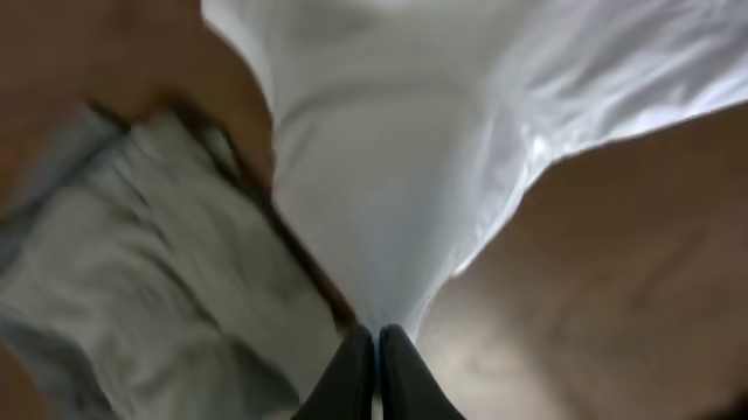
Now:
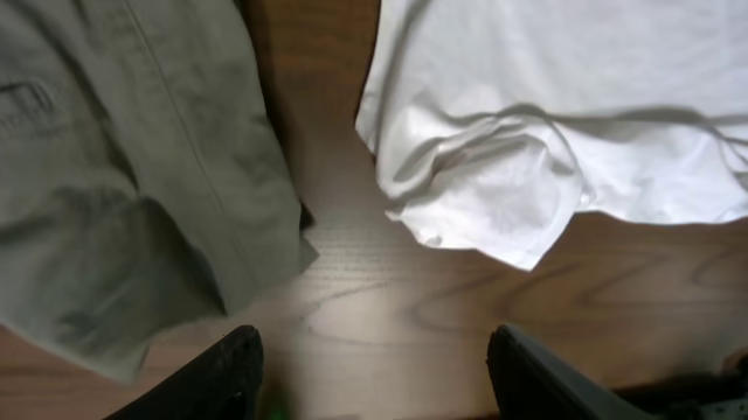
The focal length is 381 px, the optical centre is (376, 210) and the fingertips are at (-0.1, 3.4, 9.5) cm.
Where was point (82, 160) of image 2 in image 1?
[182, 321]
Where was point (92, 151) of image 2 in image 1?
[186, 313]
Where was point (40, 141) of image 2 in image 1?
[155, 318]
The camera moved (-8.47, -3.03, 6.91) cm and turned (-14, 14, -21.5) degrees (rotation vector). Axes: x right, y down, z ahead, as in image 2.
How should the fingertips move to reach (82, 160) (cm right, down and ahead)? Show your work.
In image 1: (182, 321)
Lens distortion: small
Corrected for the turn = (182, 321) rotated by (14, -14, 21.5) degrees = (37, 128)
Shift in x = 37 - 82 = -45 px
Pixels from centre = 37 - 376 = -339 px
Depth = (focal length · move right - pixels from centre · move ahead) / shift = (381 · (-8.47) - (-339) · 6.91) / (-45) = (-3227.07 - (-2342.49)) / (-45) = -884.58 / (-45) = 19.7 cm
Right of the camera ≈ -15.4 cm
Down from the camera ≈ -2.6 cm
Offset = (right, down, depth) - fingertips = (-15.4, -2.6, 19.7) - (-0.1, 3.4, 9.5) = (-15.3, -6.0, 10.2) cm
Would closing now pinch that exact spot? no
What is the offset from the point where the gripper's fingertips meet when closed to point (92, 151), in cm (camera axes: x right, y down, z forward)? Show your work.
In image 1: (186, 313)
Lens distortion: small
Corrected for the turn = (186, 313) rotated by (14, -14, 21.5) degrees = (44, 121)
Shift in x = 44 - 92 = -48 px
Pixels from centre = 44 - 376 = -332 px
Depth = (focal length · move right - pixels from centre · move ahead) / shift = (381 · (-8.47) - (-332) · 6.91) / (-48) = (-3227.07 - (-2294.12)) / (-48) = -932.95 / (-48) = 19.4 cm
Right of the camera ≈ -14.6 cm
Down from the camera ≈ -3.1 cm
Offset = (right, down, depth) - fingertips = (-14.6, -3.1, 19.4) - (-0.1, 3.4, 9.5) = (-14.5, -6.5, 9.9) cm
Would closing now pinch that exact spot? no
